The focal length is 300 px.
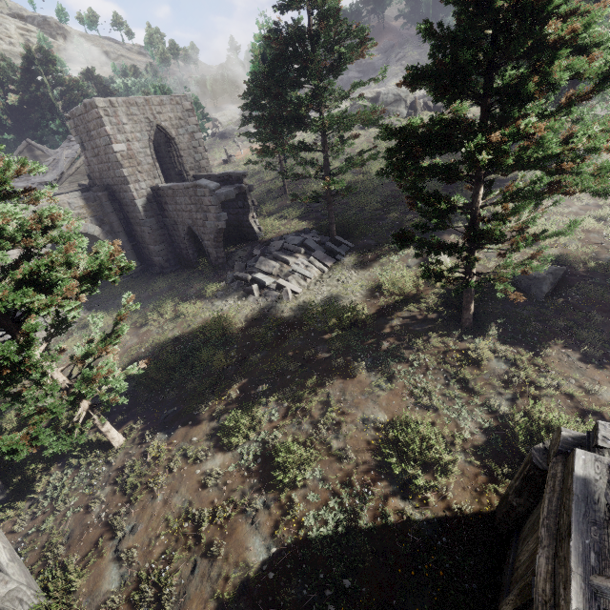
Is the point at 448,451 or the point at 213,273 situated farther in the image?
the point at 213,273

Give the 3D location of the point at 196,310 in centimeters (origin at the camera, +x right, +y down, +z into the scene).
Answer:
(-548, 27, 1545)

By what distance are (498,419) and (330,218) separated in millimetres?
12314

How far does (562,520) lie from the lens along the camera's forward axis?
3.36 meters

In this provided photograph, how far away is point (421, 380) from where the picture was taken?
9.02 meters

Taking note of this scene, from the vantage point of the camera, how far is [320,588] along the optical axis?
5906 mm

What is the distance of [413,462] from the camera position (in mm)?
7367

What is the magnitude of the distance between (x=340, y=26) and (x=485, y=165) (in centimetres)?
968

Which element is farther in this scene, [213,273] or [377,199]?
[377,199]

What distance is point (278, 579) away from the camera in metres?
6.12

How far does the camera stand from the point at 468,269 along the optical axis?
30.2 ft

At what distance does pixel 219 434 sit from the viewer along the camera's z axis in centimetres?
909

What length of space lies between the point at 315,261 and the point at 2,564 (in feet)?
44.6

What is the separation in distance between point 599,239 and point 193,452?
18239 millimetres

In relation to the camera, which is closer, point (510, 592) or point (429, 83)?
point (510, 592)

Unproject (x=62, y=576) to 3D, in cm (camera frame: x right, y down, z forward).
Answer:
(-578, 646, 726)

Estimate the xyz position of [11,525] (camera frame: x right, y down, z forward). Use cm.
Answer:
(-874, 658, 909)

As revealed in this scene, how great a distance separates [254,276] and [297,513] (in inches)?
412

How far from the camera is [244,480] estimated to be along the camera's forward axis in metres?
7.95

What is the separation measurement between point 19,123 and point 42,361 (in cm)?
5269

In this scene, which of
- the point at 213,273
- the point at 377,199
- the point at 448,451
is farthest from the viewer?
the point at 377,199

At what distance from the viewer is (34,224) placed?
7160 mm

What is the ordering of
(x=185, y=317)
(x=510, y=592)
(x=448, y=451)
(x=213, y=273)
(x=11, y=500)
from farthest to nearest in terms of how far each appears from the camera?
(x=213, y=273) → (x=185, y=317) → (x=11, y=500) → (x=448, y=451) → (x=510, y=592)
